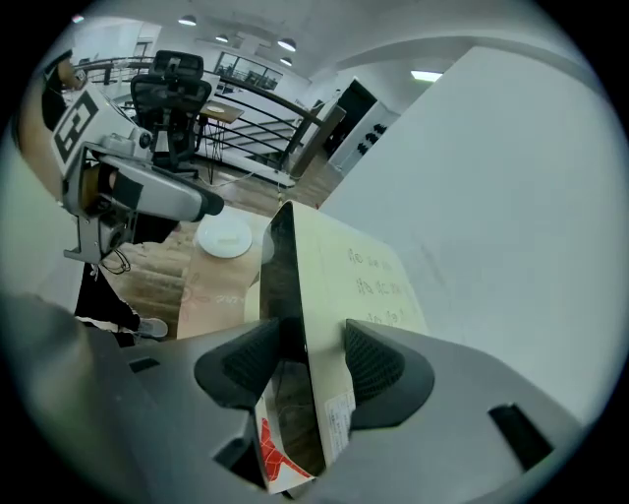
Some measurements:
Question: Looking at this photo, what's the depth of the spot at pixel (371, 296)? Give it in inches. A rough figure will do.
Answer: 5 inches

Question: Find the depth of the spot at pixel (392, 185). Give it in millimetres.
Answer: 569 millimetres

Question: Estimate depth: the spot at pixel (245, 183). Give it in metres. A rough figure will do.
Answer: 1.59 metres

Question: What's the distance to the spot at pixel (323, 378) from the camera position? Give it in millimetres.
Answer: 73 millimetres

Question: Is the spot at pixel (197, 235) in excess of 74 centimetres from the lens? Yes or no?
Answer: no

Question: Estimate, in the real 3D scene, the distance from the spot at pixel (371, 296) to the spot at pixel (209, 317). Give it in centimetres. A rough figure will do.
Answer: 32 centimetres

